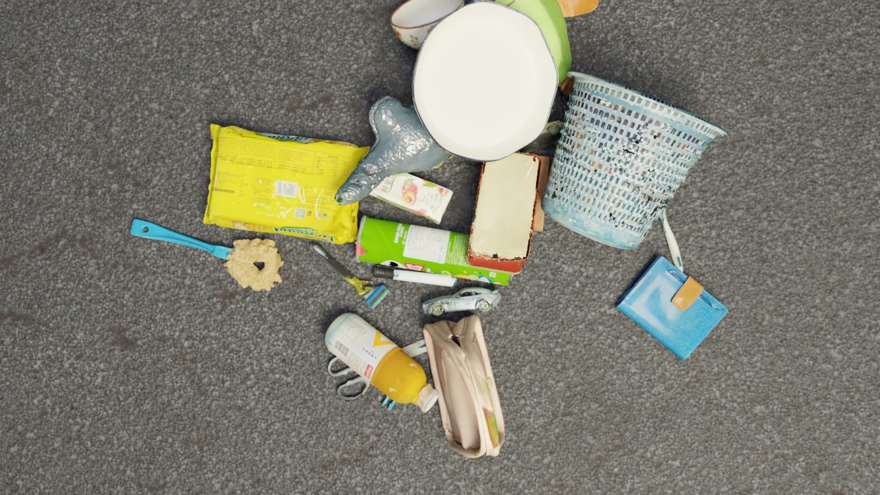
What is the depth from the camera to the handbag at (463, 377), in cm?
86.3
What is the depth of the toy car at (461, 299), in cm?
95.4
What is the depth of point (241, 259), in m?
0.958
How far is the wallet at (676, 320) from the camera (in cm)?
95.2
